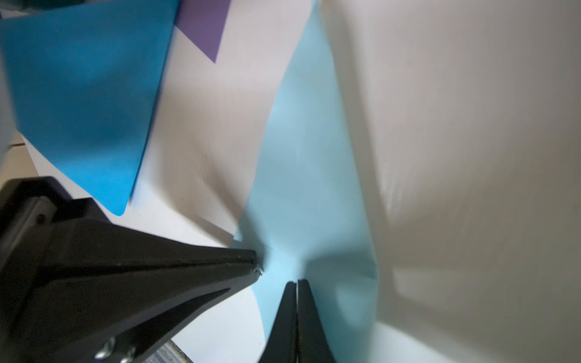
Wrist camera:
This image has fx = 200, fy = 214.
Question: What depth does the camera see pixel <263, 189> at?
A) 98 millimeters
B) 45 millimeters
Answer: A

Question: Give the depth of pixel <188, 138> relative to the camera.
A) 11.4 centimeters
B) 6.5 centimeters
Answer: A

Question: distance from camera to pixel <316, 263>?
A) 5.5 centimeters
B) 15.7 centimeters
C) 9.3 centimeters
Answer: C

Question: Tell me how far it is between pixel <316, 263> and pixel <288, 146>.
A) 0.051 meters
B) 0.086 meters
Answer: A

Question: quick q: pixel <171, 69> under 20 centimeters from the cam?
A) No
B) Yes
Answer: B

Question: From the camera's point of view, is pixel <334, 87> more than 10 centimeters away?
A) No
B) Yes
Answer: A

